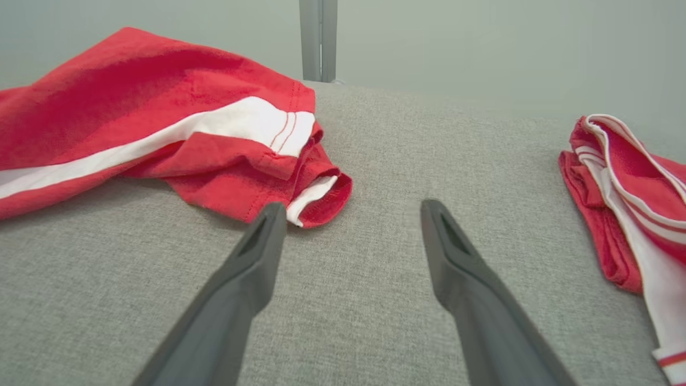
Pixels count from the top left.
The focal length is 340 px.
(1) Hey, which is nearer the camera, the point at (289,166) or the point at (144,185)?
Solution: The point at (289,166)
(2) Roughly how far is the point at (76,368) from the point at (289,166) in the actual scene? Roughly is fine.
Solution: Approx. 0.13 meters
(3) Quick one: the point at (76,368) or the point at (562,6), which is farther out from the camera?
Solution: The point at (562,6)
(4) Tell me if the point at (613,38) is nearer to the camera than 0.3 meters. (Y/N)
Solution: N
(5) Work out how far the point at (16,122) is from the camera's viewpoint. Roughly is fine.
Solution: Approx. 0.21 meters
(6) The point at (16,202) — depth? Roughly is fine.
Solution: Approx. 0.19 meters
